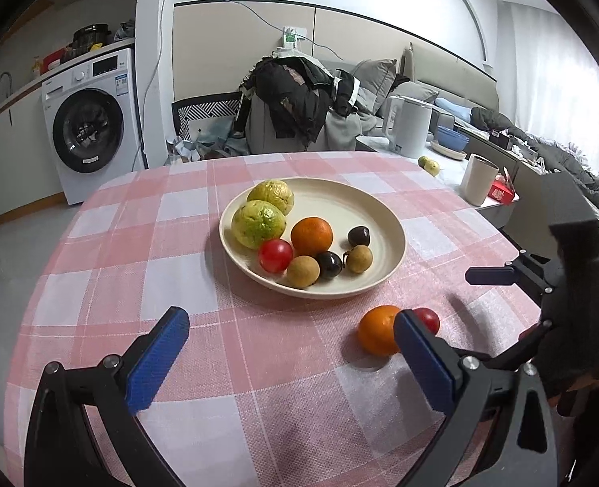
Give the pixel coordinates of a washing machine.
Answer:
(92, 125)

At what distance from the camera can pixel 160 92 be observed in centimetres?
94.1

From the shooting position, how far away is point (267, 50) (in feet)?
4.47

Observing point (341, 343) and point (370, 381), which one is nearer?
point (370, 381)

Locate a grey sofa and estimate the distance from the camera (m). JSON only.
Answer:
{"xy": [437, 73], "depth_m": 1.674}

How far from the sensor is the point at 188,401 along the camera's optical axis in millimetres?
131

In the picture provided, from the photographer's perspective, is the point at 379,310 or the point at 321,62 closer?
the point at 379,310

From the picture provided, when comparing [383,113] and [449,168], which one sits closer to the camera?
[449,168]

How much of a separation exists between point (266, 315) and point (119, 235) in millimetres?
219

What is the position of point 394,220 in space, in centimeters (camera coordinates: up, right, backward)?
(2.6, 11.1, -27.2)

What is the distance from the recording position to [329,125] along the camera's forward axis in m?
1.14

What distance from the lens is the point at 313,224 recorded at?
232mm

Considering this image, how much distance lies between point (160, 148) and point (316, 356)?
1382 mm

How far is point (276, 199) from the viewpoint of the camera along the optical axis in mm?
259

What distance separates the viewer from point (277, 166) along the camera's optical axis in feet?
1.39

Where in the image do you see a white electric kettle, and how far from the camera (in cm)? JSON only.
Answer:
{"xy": [411, 125], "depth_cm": 75.2}

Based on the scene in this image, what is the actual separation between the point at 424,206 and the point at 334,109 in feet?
3.31

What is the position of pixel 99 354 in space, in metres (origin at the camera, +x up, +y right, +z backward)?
(-0.094, -0.165, -0.138)

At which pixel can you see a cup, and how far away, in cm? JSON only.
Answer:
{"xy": [478, 179], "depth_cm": 54.6}

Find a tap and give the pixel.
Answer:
(10, 82)

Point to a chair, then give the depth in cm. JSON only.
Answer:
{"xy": [261, 126], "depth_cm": 109.7}

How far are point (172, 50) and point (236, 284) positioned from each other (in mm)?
1826

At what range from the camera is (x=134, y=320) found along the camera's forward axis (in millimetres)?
172
